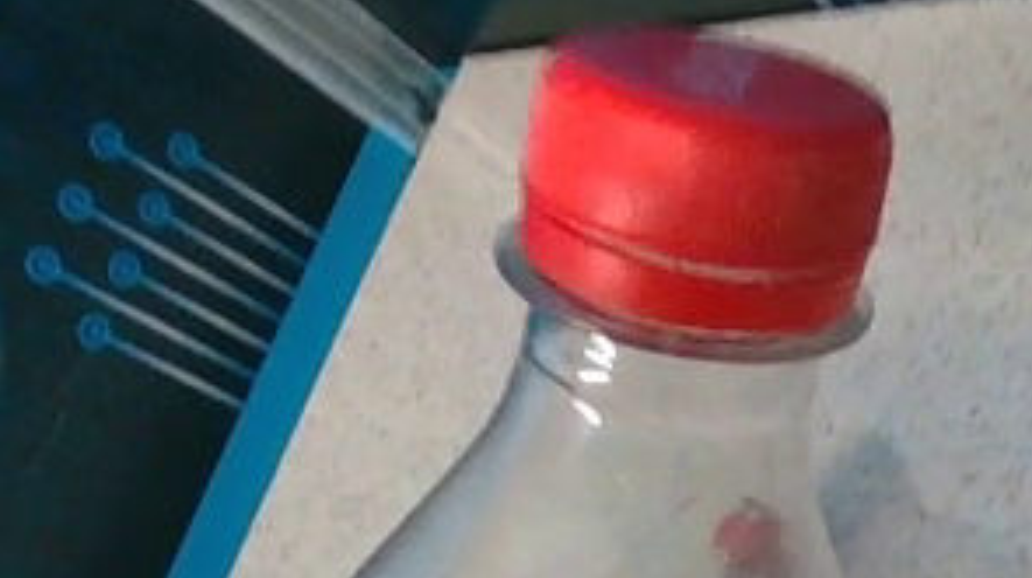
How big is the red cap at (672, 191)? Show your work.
Physical size ≈ 2.9 cm
Edges: (524, 169), (880, 223)
Size in pixels = √((880 - 524)² + (223 - 169)²) = 360 px
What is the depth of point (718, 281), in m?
0.10
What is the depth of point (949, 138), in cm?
53.5
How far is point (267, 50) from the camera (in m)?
0.78
